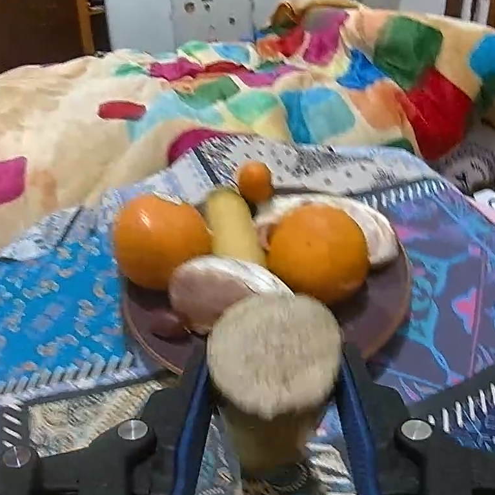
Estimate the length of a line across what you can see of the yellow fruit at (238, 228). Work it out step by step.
Actual span ≈ 3.2 cm
Opposite edges: (211, 237), (254, 223)
Span in pixels = sqrt((254 - 211)^2 + (237 - 223)^2) = 45 px
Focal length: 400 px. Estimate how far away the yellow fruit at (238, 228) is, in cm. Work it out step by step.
Distance = focal length * actual span / span in pixels = 400 * 3.2 / 45 = 28.4 cm
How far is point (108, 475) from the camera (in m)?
0.06
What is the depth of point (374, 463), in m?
0.07
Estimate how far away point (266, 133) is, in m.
0.56
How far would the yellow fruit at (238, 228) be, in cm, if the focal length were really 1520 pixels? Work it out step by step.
Distance = focal length * actual span / span in pixels = 1520 * 3.2 / 45 = 108.1 cm
